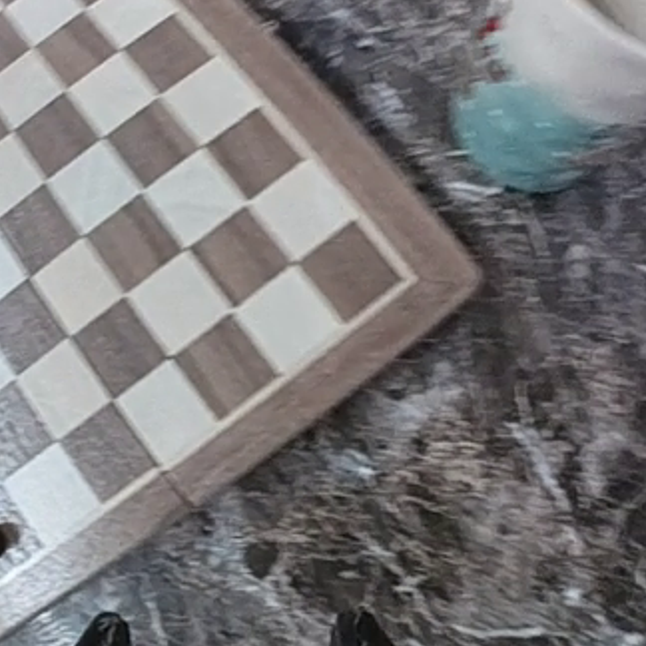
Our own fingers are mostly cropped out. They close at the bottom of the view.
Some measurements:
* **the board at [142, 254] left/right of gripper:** left
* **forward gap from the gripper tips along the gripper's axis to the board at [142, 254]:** 7 inches
